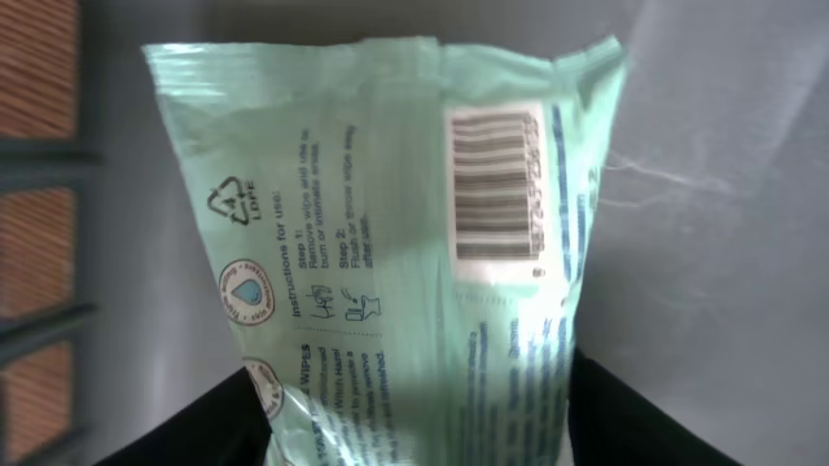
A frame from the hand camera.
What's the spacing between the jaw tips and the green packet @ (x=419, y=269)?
Approximately 1.4 in.
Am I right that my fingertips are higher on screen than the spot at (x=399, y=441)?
Yes.
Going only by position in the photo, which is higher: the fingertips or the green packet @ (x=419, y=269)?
The green packet @ (x=419, y=269).
